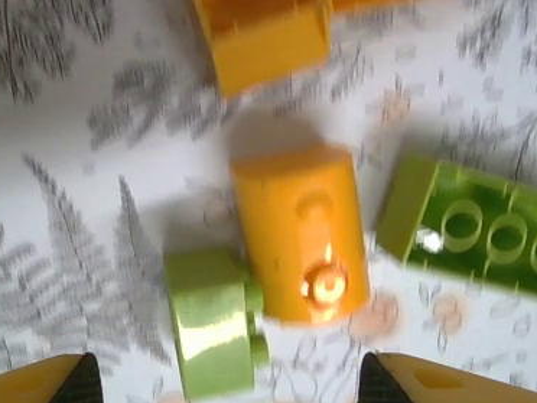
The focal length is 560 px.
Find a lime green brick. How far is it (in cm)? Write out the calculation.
Location: (464, 223)
Opposite edges: (477, 281), (507, 181)
Apparent span = √((507 − 477)² + (281 − 181)²) = 104 px
Physical span ≈ 3.1 cm
Distance = focal length × physical span ÷ apparent span = 560 × 3.1 ÷ 104 = 16.7 cm
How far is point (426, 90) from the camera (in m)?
0.176
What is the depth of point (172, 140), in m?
0.166
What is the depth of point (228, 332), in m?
0.147
